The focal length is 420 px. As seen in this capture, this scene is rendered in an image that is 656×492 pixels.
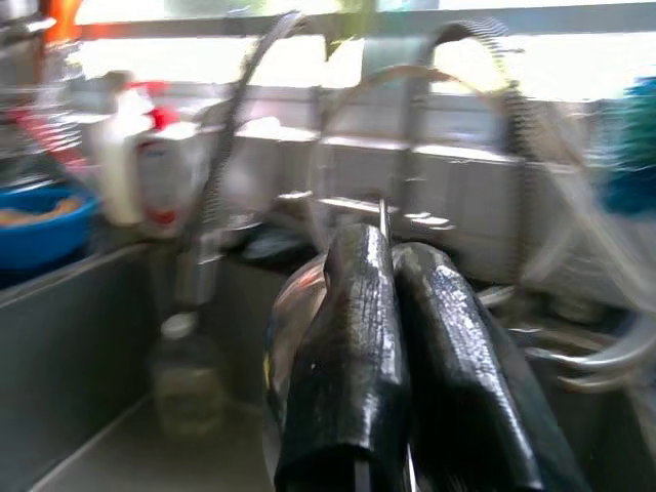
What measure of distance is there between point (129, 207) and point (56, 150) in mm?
129

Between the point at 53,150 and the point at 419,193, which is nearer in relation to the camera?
the point at 419,193

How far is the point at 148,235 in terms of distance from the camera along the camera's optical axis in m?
0.523

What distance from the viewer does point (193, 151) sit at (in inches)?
19.55

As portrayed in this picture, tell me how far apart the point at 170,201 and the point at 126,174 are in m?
0.076

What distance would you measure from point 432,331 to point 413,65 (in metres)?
0.334

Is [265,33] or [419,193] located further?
[419,193]

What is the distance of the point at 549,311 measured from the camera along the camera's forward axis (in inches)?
14.90

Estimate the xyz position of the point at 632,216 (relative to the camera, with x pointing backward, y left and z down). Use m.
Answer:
(-0.229, -0.170, -0.014)

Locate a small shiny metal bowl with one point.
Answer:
(292, 337)

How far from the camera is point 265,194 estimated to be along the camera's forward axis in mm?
499

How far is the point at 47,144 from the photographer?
0.541 meters

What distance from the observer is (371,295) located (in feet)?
0.214

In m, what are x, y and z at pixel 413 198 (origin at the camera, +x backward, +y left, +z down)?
(-0.390, -0.080, -0.041)

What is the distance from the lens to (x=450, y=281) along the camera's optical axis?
0.073 m

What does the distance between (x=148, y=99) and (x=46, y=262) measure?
22.0 centimetres

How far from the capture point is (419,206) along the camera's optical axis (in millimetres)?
399
